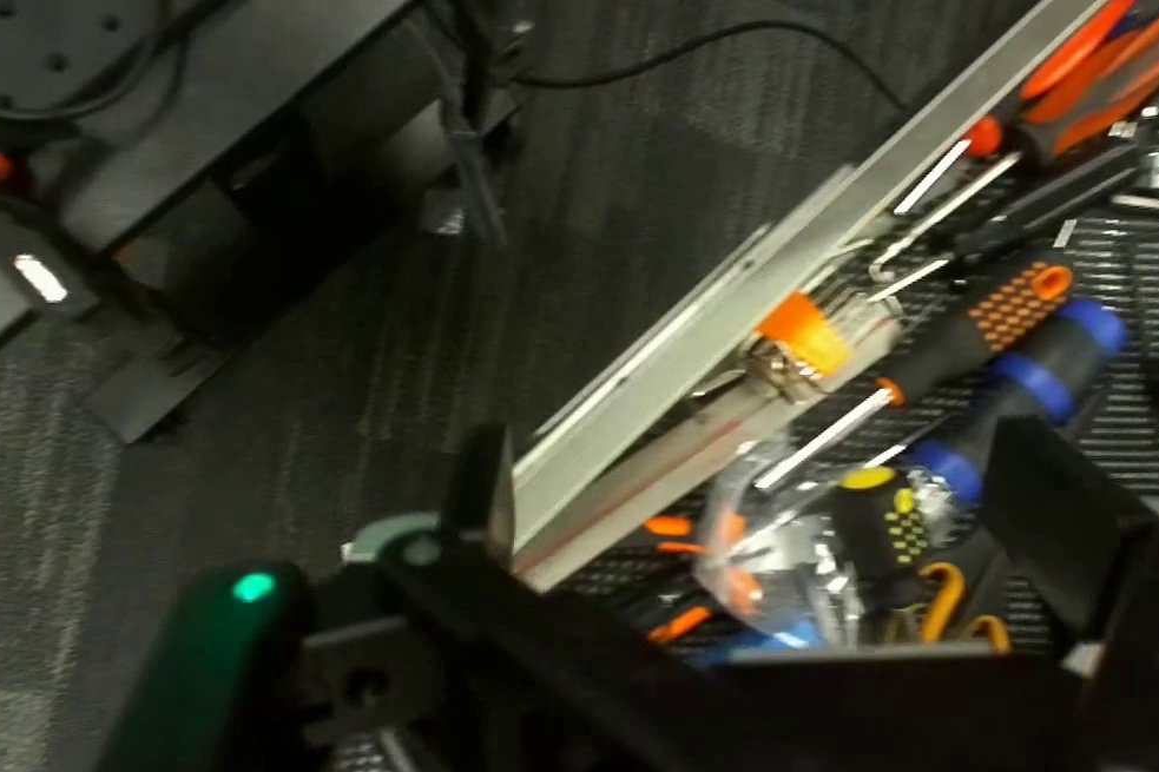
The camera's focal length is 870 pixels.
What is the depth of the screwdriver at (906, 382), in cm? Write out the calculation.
True size ≈ 16.0 cm
Opposite edges: (815, 456), (1066, 255)
Size in pixels = √((1066 − 815)² + (456 − 255)²) = 322 px
Depth = focal length × true size ÷ size in pixels = 870 × 16.0 ÷ 322 = 43.2 cm
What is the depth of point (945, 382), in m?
0.414
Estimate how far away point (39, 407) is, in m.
0.925
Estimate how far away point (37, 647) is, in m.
0.912
